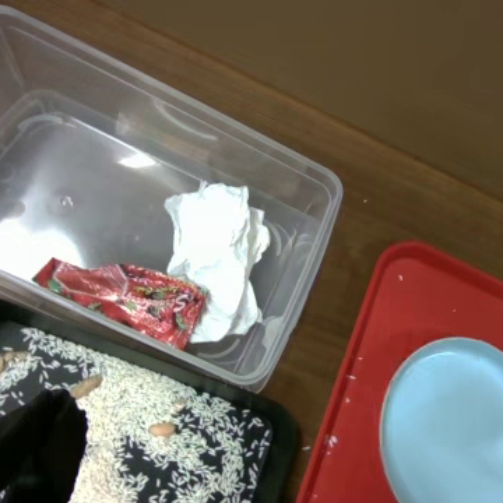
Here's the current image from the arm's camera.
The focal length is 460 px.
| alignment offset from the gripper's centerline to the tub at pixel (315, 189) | 13 mm right and 53 mm down |
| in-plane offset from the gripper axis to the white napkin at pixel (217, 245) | 71 mm left and 93 mm down |
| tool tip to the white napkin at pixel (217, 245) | 305 mm |
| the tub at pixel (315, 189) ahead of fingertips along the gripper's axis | 312 mm |
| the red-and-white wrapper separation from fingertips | 317 mm |
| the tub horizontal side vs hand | right |
